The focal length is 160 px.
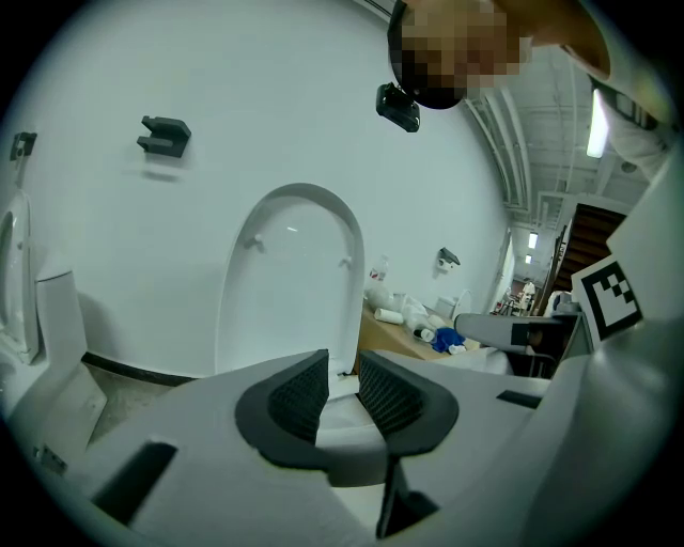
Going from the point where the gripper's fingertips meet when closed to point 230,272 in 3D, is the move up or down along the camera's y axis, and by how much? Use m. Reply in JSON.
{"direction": "up", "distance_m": 0.050}

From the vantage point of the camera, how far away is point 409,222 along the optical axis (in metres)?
0.90

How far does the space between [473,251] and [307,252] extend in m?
1.96

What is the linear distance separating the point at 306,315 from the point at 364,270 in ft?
0.69

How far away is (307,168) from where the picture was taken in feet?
1.85

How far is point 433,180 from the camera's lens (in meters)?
0.93

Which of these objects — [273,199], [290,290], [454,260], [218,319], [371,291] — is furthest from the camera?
[454,260]

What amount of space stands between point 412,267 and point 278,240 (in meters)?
0.88

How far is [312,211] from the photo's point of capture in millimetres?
402

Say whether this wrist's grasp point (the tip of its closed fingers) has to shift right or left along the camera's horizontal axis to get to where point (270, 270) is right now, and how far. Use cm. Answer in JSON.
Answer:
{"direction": "left", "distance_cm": 17.1}

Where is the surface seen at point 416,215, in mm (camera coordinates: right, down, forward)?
(460, -342, 912)

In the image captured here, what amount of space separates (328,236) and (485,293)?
324.2 cm

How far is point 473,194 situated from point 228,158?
6.494ft

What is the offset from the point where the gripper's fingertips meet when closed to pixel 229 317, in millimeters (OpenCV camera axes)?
(-246, 47, 189)

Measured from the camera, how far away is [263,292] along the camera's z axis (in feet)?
1.16

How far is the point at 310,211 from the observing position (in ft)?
1.31

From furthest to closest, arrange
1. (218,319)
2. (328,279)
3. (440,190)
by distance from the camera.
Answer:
(440,190) → (328,279) → (218,319)

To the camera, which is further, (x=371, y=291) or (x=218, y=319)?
(x=371, y=291)

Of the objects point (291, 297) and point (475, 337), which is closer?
point (475, 337)

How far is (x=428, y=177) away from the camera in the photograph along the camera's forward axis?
896 mm

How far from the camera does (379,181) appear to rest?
28.78 inches

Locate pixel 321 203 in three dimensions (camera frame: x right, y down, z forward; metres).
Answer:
(-0.053, -0.180, 0.410)

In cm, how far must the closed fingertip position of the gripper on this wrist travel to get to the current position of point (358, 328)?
38.4

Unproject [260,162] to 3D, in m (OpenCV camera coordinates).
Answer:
(-0.288, -0.387, 0.481)

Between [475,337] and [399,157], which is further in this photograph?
[399,157]

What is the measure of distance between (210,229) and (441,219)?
1364 mm

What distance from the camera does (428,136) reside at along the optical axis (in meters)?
0.82
